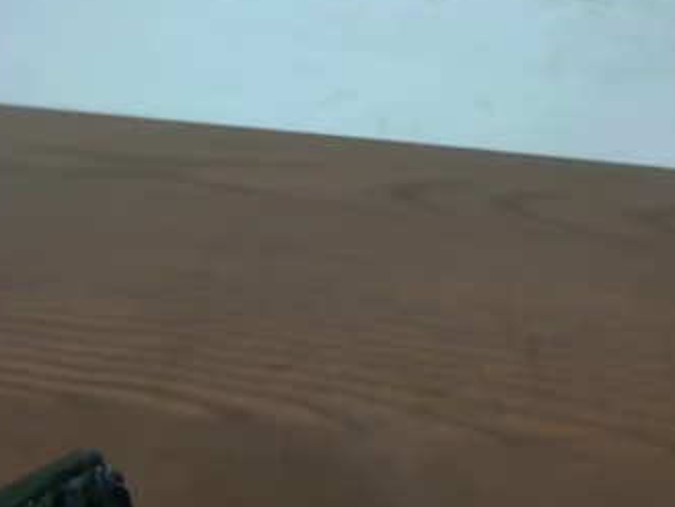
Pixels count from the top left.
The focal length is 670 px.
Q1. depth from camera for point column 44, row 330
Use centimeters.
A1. Maybe 38.6 centimeters.

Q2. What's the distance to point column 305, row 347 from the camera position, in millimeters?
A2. Roughly 372 millimeters.

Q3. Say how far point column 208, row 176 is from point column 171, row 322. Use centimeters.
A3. Roughly 18.4 centimeters.

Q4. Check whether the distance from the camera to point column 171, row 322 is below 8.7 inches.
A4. no

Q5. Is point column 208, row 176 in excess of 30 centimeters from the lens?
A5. yes

